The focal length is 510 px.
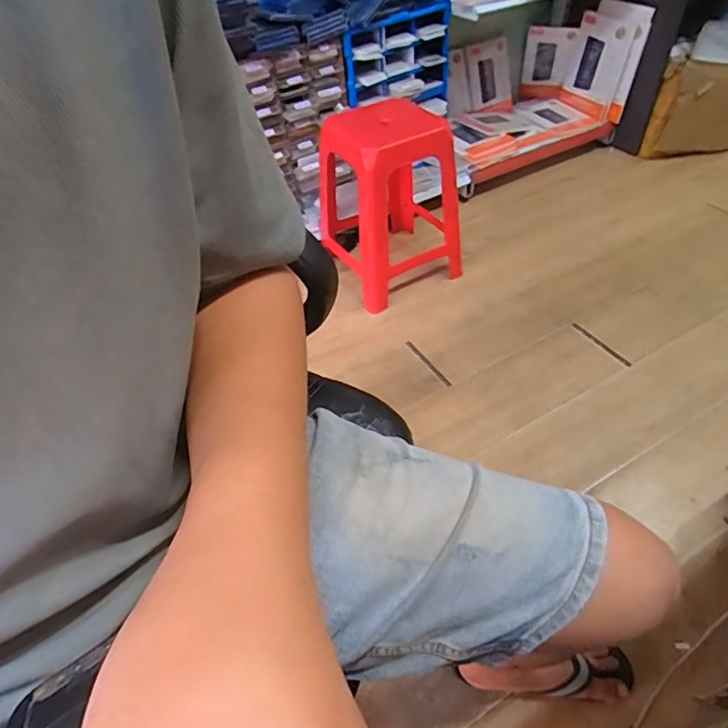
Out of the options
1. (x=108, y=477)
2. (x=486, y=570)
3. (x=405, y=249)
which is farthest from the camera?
(x=405, y=249)

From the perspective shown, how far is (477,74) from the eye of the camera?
1931 mm

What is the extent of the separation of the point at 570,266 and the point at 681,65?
764 millimetres

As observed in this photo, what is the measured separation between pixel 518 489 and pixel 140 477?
0.292 meters

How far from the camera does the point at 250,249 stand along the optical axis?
300 mm

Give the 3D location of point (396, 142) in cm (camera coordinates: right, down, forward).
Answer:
(8.2, -55.6, 129.0)

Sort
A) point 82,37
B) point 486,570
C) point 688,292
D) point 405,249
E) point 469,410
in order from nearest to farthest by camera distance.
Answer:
point 82,37, point 486,570, point 469,410, point 688,292, point 405,249

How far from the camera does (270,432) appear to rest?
22.9 centimetres

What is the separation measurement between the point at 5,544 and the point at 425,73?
1711mm

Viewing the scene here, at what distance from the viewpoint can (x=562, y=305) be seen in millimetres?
1455

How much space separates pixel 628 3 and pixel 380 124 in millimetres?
893

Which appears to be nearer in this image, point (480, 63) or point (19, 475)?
point (19, 475)

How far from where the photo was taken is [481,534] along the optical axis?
1.275 feet

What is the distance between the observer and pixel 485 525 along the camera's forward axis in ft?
1.282

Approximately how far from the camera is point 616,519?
0.432 metres

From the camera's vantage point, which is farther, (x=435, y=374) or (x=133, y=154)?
(x=435, y=374)

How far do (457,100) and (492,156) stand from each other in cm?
33.6

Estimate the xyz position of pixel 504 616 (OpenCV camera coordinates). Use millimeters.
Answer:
(106, 190, 386)

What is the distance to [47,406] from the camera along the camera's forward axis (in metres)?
0.215

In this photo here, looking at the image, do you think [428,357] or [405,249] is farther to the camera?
[405,249]

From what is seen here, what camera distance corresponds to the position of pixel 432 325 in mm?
1378

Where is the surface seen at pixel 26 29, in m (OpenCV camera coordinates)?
(-0.111, -0.110, 0.169)

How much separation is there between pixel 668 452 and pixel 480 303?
0.614 m
